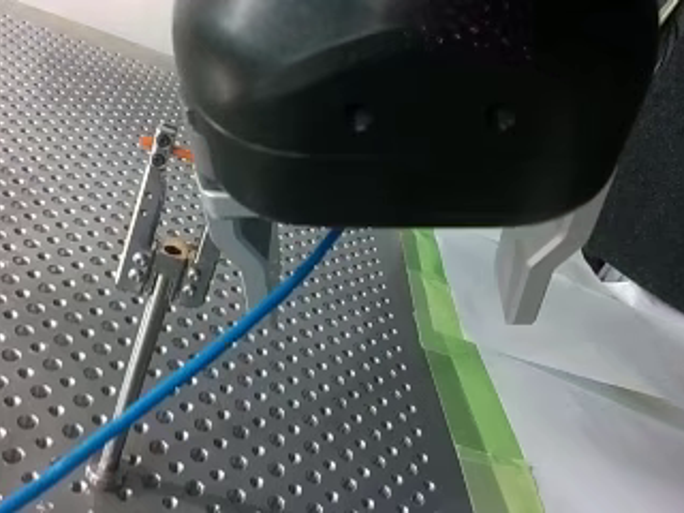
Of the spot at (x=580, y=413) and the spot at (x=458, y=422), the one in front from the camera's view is the spot at (x=458, y=422).
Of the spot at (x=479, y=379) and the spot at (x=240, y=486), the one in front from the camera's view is the spot at (x=240, y=486).
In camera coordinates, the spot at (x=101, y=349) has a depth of 36 cm.
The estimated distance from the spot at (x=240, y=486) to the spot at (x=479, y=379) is 22 cm.
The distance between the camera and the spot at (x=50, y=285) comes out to 38 cm.
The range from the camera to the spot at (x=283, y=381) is 39 cm.
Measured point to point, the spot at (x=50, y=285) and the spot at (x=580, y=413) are 38 cm apart.
